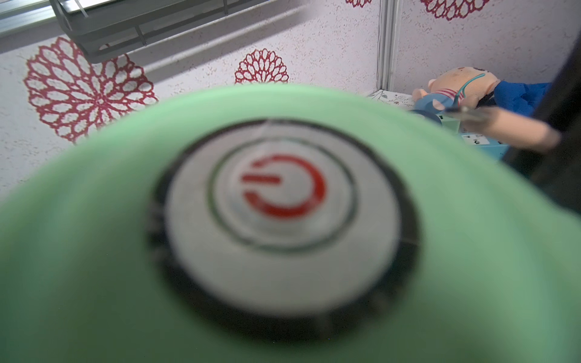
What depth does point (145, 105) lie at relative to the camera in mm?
442

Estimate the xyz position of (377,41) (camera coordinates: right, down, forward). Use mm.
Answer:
(326, -416, 650)

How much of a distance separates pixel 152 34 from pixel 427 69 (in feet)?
2.423

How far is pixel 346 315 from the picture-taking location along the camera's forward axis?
0.072m

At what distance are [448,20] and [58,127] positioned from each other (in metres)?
0.940

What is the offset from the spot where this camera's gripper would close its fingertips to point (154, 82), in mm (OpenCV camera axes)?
(-257, -244, 335)

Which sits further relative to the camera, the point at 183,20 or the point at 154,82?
the point at 154,82

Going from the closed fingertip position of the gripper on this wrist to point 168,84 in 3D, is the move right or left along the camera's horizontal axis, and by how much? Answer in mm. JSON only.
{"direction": "left", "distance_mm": 235}

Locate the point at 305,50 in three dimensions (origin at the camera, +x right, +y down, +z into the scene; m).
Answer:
(0.081, -0.333, 0.555)

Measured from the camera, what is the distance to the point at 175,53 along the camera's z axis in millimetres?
426

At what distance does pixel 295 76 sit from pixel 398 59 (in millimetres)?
396

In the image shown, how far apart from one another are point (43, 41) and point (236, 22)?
0.339 metres

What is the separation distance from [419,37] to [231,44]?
563mm

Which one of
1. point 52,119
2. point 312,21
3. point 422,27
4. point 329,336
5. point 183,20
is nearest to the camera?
point 329,336

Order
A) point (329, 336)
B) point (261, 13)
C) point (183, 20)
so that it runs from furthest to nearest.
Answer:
point (261, 13) > point (183, 20) > point (329, 336)

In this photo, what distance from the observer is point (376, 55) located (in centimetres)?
67.1

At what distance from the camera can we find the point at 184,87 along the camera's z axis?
460 millimetres

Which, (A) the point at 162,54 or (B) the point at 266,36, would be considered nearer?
(A) the point at 162,54

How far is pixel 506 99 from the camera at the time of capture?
0.378 meters

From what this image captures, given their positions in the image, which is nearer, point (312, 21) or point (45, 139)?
point (45, 139)

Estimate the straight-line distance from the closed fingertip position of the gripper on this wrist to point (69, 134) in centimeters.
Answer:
53.1

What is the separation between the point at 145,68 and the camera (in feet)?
1.355

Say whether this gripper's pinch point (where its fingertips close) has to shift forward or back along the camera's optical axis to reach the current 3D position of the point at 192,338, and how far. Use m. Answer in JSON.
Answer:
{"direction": "back", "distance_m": 0.033}

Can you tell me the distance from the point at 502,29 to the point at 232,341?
0.767 m

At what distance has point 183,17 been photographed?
1.099 feet

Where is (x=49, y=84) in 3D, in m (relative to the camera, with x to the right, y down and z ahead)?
(-0.404, -0.160, 0.360)

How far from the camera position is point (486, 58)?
20.07 inches
